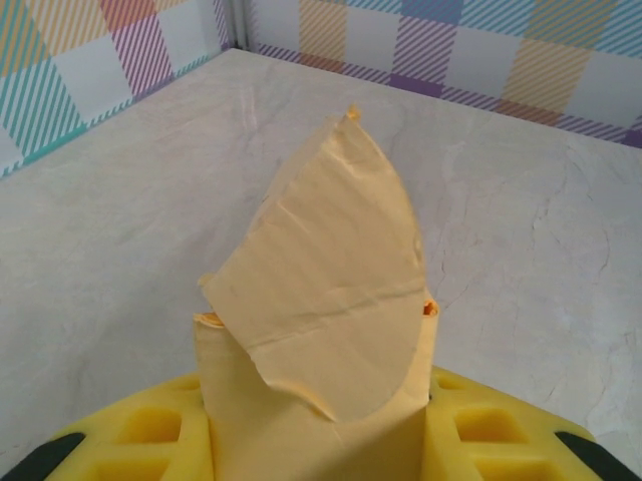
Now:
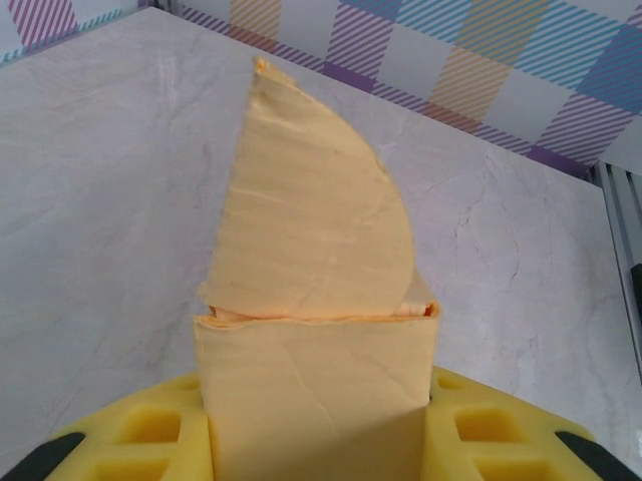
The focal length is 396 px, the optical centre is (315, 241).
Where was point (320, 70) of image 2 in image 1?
[387, 83]
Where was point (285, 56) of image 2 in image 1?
[352, 74]
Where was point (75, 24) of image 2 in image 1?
[171, 72]
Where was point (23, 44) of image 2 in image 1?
[133, 94]
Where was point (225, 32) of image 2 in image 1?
[296, 60]
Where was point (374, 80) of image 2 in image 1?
[442, 85]
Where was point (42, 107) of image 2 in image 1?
[146, 142]
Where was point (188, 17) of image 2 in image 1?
[263, 52]
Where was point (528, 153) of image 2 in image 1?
[622, 140]
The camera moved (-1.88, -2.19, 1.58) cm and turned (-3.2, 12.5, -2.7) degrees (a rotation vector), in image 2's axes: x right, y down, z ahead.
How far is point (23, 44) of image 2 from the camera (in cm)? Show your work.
Match in image 1: (133, 94)
Lens distortion: small
With the camera's turn undone = (133, 94) rotated by (3.2, -12.5, 2.7) degrees = (17, 33)
Shift in y = 33 - 44 = -11 px
Pixels from centre = 33 - 241 = -208 px
Depth = (focal length · move down - pixels from centre · move ahead) / shift = (396 · (-2.19) - (-208) · 1.58) / (-11) = (-867.24 - (-328.64)) / (-11) = -538.6 / (-11) = 49.0 cm
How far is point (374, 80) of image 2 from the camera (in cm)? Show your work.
Match in image 1: (442, 85)
Lens distortion: small
With the camera's turn undone = (442, 85) rotated by (3.2, -12.5, 2.7) degrees = (361, 71)
Shift in x = 361 - 374 = -13 px
Pixels from centre = 361 - 315 = 46 px
Depth = (focal length · move right - pixels from centre · move ahead) / shift = (396 · (-1.88) - 46 · 1.58) / (-13) = (-744.48 - 72.68) / (-13) = -817.16 / (-13) = 62.9 cm
